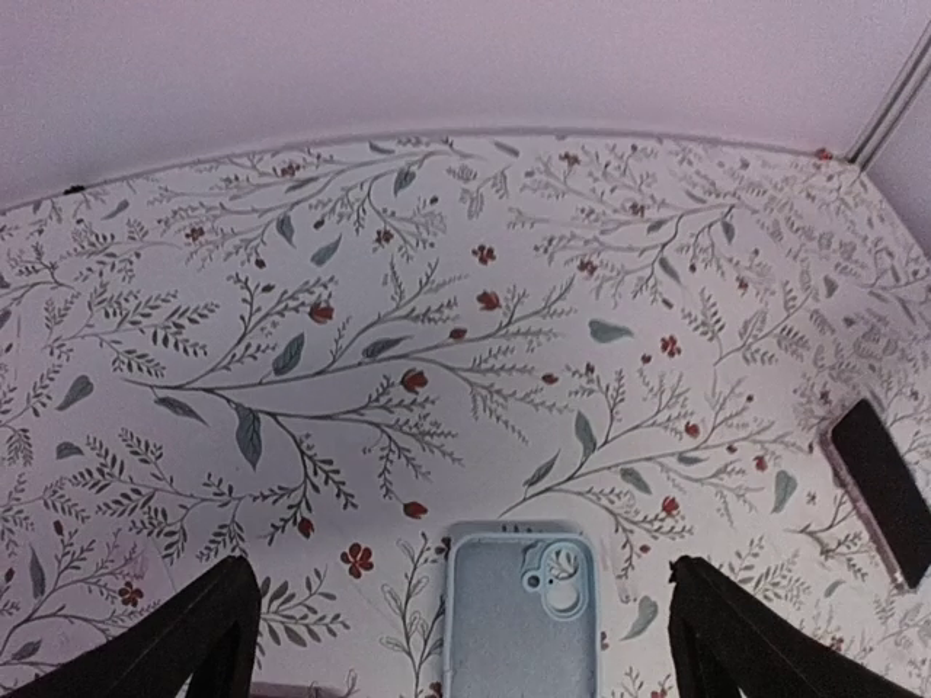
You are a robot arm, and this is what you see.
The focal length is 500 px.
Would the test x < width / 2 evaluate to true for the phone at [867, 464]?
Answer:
no
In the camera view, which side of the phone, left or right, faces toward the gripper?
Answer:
left
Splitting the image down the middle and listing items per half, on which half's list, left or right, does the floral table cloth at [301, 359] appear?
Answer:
left
